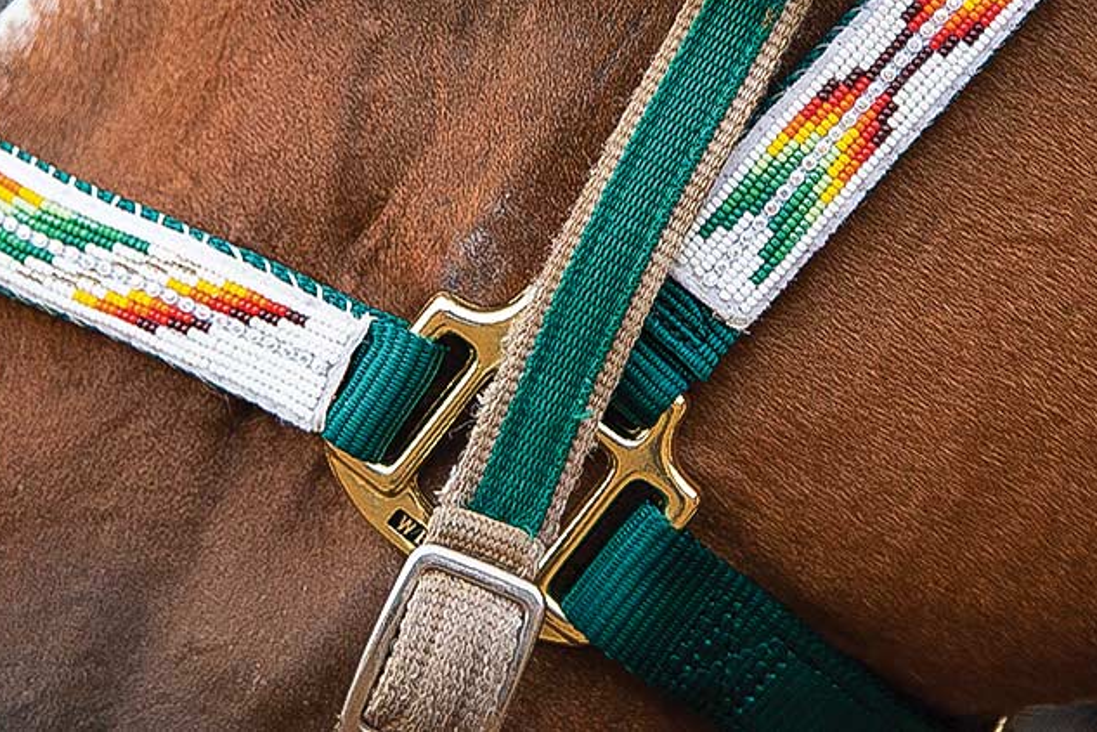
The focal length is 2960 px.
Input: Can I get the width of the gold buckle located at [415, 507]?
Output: 5.7 centimeters
